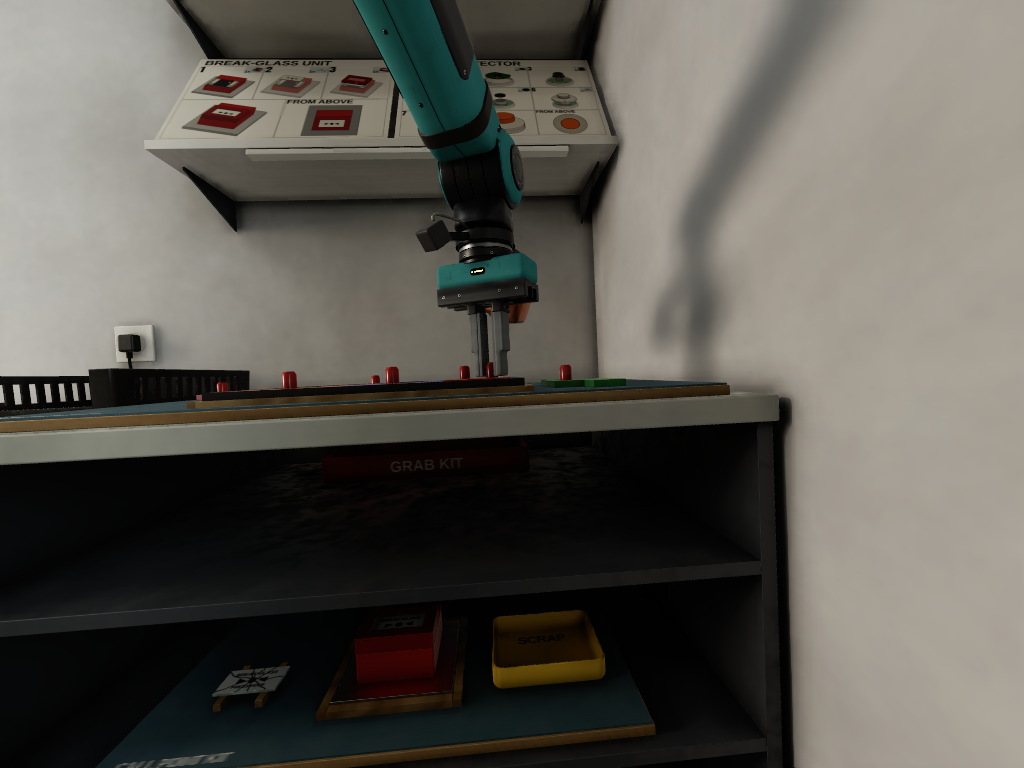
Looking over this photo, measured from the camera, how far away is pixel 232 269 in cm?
95.6

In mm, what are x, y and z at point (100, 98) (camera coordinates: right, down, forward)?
(-943, -654, 928)

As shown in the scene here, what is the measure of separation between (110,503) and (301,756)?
0.40 metres

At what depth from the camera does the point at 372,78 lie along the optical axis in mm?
868

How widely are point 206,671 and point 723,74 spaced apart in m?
0.94

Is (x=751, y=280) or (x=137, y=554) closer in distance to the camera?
(x=751, y=280)

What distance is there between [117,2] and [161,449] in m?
1.25

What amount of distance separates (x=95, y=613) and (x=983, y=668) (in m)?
0.65

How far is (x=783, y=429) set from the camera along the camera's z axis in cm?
39.0

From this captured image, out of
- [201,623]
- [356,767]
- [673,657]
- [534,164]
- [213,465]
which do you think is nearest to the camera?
[356,767]

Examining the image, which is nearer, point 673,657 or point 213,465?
point 673,657

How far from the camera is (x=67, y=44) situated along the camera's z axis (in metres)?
0.92

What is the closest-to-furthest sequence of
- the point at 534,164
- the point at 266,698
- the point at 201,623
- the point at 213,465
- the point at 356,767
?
the point at 356,767 → the point at 266,698 → the point at 201,623 → the point at 213,465 → the point at 534,164

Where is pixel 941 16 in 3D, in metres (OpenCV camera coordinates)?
(0.258, -0.221, 0.243)

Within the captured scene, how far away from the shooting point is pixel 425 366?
99.1cm

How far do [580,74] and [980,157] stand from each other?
2.915 ft

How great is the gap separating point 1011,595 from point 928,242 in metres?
0.21

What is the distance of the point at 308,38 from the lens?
0.90 m

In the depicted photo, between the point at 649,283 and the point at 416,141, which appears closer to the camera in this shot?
the point at 649,283

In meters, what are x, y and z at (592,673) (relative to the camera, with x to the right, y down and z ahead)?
(0.091, 0.328, 0.459)

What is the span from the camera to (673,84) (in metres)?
0.57

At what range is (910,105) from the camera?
263 mm

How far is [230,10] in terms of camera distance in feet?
2.70
